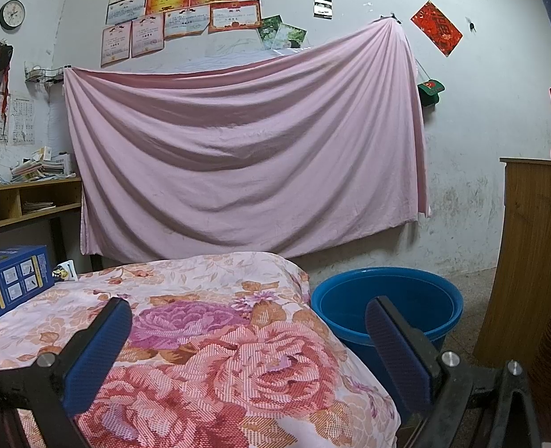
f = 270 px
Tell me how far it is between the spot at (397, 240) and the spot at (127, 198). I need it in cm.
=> 140.2 cm
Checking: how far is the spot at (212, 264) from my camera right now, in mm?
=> 497 mm
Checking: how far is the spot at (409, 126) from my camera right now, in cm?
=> 119.7 cm
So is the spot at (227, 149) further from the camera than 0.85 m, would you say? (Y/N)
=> Y
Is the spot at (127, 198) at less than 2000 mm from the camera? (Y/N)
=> Y
